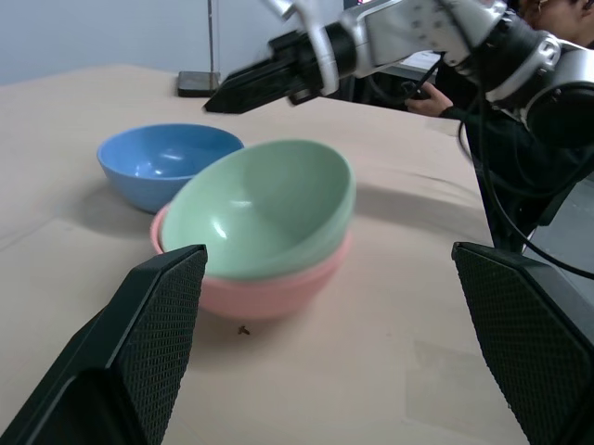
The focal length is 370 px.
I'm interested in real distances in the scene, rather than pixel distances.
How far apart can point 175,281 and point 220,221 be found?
20.5 centimetres

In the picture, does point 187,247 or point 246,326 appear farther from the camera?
point 246,326

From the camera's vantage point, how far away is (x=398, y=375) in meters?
0.24

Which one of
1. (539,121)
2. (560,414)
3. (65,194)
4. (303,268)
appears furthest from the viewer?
(65,194)

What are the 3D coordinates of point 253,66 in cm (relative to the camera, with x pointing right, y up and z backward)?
(-3.5, 12.8, -29.3)

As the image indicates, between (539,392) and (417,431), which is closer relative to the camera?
(539,392)

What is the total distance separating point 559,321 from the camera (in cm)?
6.2

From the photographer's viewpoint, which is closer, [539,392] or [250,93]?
[539,392]

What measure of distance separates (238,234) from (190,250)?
187 millimetres

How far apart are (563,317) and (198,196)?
0.25m

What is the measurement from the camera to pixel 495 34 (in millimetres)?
289

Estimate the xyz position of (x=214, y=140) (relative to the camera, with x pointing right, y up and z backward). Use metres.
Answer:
(-0.091, 0.092, -0.400)

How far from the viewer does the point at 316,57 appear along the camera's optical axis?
28.5 cm

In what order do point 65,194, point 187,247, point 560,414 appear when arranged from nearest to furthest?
point 560,414 → point 187,247 → point 65,194

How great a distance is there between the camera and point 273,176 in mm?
291

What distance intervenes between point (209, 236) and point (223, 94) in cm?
11.6

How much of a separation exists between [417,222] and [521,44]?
0.18 m

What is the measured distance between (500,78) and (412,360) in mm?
245

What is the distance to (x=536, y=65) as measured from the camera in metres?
0.29

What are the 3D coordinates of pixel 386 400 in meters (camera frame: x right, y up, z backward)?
(0.054, -0.109, -0.222)

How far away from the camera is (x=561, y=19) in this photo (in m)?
0.88

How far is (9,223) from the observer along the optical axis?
1.103ft

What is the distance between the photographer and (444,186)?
46.8 cm
